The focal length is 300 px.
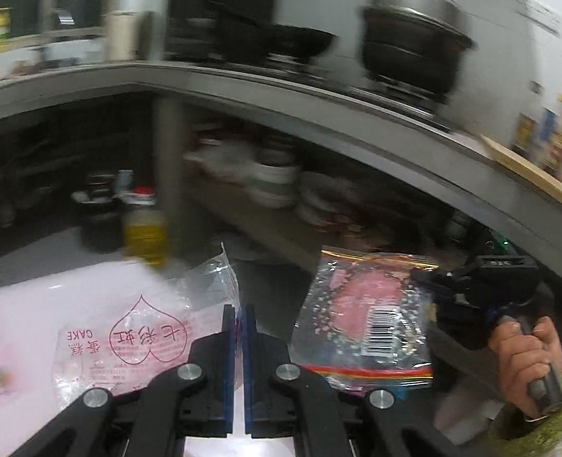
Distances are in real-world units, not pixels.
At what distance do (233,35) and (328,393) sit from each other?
3.479 ft

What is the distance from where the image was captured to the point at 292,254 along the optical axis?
854mm

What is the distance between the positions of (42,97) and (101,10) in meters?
0.92

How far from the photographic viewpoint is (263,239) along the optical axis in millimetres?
909

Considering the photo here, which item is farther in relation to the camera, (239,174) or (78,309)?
(239,174)

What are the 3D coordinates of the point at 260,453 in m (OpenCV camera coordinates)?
(-0.015, 0.255, 0.272)

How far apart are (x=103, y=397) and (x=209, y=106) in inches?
33.32

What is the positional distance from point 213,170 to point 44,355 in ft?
2.79

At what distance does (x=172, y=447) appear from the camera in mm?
50

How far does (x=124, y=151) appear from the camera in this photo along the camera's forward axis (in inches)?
52.41

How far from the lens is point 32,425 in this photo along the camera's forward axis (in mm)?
202

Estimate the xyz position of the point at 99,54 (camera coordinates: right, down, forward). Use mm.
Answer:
(-874, -902, 1120)

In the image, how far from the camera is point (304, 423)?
6.2 cm

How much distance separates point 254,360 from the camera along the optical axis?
0.291 feet

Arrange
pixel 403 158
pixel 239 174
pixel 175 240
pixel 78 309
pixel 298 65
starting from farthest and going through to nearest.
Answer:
pixel 175 240
pixel 239 174
pixel 298 65
pixel 403 158
pixel 78 309

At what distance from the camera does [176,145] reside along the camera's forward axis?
96.9 cm

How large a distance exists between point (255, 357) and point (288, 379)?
0.02m

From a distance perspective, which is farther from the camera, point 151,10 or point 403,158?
point 151,10

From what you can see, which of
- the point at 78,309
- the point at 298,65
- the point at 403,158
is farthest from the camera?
the point at 298,65

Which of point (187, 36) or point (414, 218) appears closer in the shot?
point (414, 218)

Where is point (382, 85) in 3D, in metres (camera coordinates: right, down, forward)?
(0.284, -0.382, 0.715)

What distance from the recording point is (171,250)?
3.993 feet

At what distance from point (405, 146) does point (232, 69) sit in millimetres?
507
